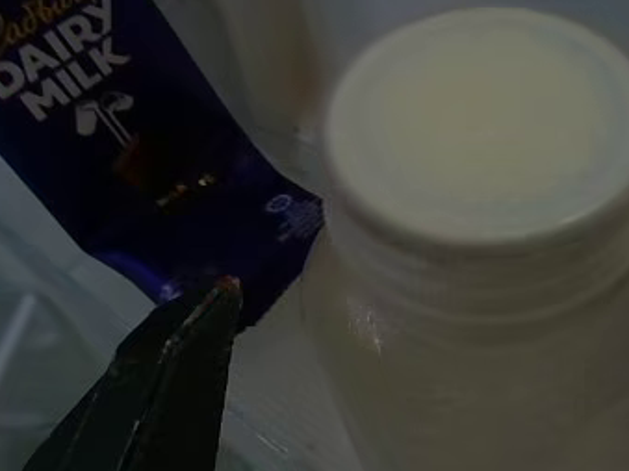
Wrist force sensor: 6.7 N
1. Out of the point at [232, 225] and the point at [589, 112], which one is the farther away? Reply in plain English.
I'd go with the point at [232, 225].
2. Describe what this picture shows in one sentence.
A dim close-up shows a dark gripper tip by a purple Cadbury Dairy Milk wrapper, with a pale, lidded container on the right.
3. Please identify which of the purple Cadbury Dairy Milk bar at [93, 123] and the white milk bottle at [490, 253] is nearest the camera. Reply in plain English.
Closer: the white milk bottle
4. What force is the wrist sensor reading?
6.7 N
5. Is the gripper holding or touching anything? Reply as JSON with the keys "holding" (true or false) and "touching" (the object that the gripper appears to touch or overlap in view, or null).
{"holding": false, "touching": "purple wrapper"}
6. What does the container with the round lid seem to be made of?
Probably plastic
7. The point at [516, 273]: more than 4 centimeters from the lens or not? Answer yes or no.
Yes.
